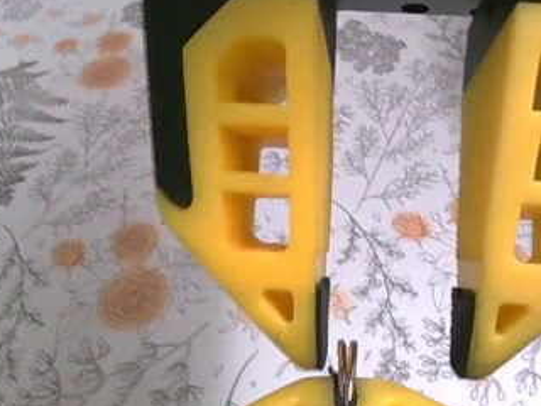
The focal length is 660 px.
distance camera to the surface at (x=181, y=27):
4 inches
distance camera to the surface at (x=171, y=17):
4 inches
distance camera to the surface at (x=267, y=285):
4 inches
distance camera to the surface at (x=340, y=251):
15 inches
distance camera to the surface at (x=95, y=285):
15 inches
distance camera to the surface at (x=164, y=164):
4 inches
